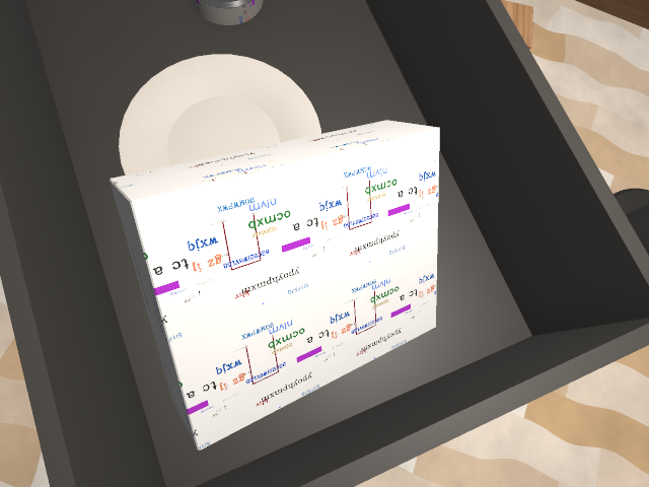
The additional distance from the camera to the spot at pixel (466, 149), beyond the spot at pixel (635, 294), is 13.9 centimetres.
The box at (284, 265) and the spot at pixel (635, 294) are 25.3 centimetres apart.
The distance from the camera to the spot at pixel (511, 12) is 51.6 centimetres.
